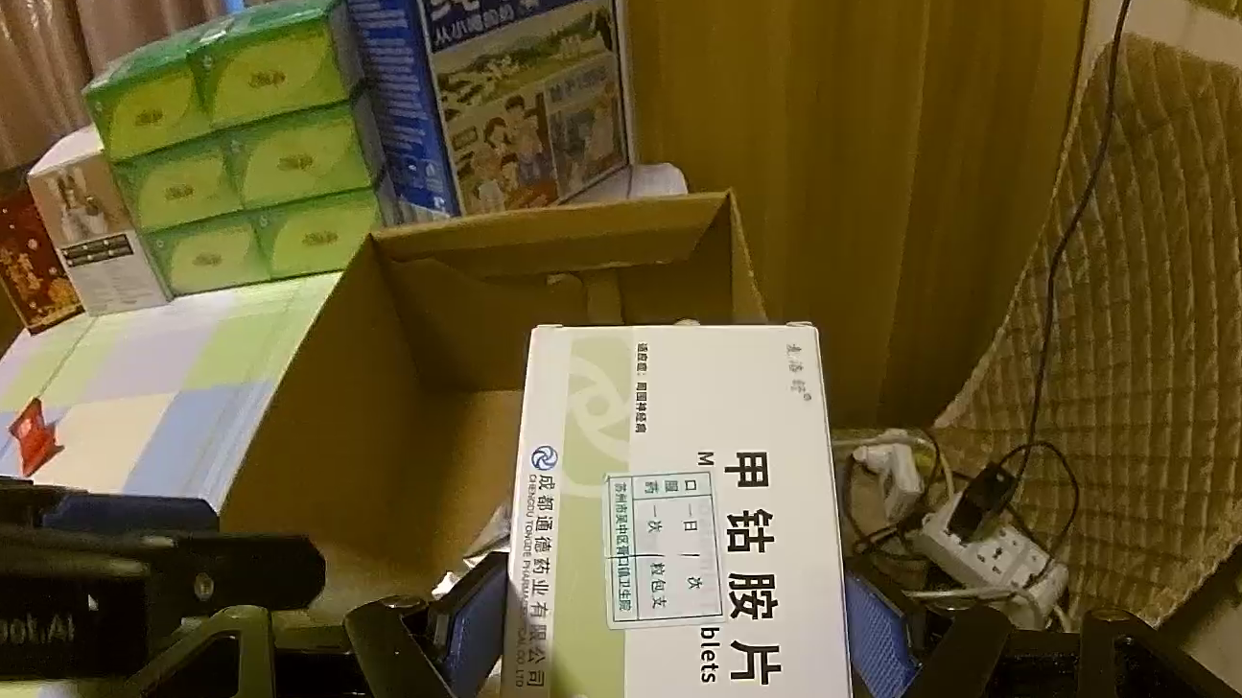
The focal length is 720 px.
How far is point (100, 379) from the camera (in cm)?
51.0
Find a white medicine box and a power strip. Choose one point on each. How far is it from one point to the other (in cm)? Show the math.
White medicine box: pixel (678, 502), depth ≈ 12.9 cm
Power strip: pixel (985, 550), depth ≈ 63.7 cm
Difference across the image ≈ 33.5 cm
Depth difference = 63.7 - 12.9 = 50.8 cm
Distance = √(difference across the image² + depth difference²) = √(33.5² + 50.8²) = 60.9 cm
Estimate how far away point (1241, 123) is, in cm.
40.5
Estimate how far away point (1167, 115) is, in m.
0.49
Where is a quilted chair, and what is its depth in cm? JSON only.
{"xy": [1206, 359], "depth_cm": 47.1}
